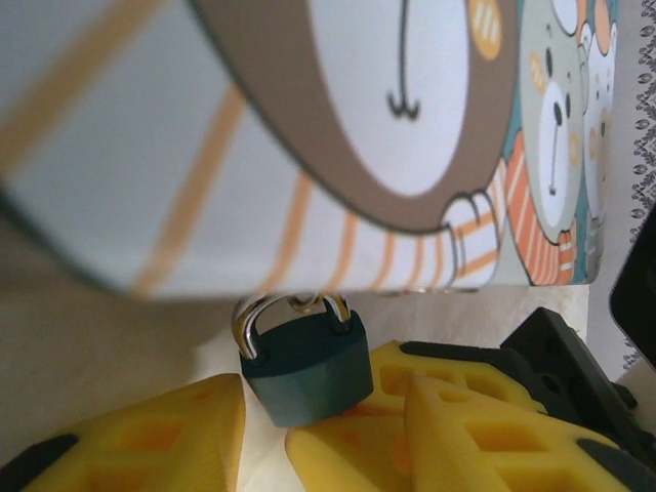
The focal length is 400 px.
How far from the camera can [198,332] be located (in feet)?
0.329

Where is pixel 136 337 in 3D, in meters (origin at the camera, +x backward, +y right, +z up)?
(-0.089, -0.041, -0.020)

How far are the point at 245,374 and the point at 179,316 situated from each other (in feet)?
0.076

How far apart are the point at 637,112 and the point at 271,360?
657 mm

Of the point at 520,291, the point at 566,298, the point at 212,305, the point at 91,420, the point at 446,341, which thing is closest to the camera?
the point at 91,420

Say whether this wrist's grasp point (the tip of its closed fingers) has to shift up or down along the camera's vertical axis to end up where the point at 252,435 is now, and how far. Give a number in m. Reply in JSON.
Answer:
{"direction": "down", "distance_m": 0.019}

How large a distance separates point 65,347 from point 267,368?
0.040 meters

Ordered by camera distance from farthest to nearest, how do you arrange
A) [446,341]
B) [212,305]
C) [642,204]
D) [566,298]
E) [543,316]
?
[642,204] → [566,298] → [446,341] → [543,316] → [212,305]

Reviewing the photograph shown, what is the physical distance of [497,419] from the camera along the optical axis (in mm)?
71

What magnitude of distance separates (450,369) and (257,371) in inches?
2.27

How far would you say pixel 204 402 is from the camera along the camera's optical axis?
0.250 ft

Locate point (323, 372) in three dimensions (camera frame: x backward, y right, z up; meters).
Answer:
(-0.083, 0.000, -0.025)

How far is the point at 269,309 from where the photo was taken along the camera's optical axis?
115mm

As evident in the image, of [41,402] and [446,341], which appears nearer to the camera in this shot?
[41,402]

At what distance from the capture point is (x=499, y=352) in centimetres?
12.0

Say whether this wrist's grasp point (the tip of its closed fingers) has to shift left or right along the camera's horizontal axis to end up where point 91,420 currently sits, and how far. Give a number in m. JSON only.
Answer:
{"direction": "left", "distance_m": 0.041}

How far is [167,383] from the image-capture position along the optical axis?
0.311 feet

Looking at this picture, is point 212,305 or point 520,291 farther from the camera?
point 520,291

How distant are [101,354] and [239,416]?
3.2 centimetres

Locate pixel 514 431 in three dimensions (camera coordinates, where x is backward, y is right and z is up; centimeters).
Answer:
(-7.0, 3.4, -3.2)

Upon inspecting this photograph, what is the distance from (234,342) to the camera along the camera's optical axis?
0.108m

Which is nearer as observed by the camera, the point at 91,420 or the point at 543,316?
the point at 91,420

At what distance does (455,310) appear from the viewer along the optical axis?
0.214 metres

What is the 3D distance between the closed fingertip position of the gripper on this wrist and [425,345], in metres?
0.041

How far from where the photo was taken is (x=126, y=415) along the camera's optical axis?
0.234ft

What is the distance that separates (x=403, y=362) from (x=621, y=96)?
625mm

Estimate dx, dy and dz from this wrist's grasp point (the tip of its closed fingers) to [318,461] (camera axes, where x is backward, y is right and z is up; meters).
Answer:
(-0.002, -0.002, -0.016)
